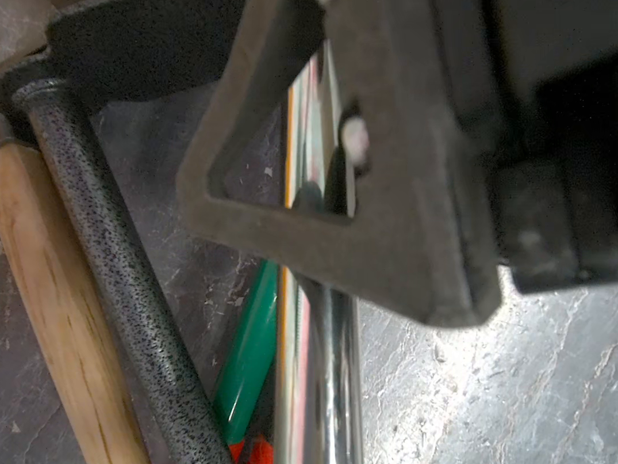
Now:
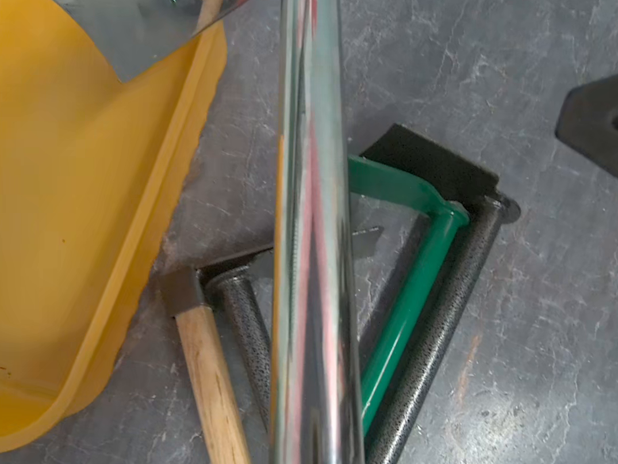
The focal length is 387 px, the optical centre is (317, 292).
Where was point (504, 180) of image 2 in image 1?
out of view
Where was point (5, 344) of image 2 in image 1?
out of view
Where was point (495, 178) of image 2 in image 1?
out of view
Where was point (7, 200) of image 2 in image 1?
out of view
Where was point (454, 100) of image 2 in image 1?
out of view
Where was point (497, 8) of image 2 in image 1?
out of view
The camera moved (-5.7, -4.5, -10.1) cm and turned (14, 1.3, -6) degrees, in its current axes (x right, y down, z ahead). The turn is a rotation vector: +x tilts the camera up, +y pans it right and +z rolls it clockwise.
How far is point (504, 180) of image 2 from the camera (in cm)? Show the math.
Match in image 1: out of view, so can't triangulate
Depth by eye ≈ 33.1 cm
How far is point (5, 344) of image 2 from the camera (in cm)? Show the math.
Match in image 1: out of view, so can't triangulate
Depth by eye ≈ 29.5 cm
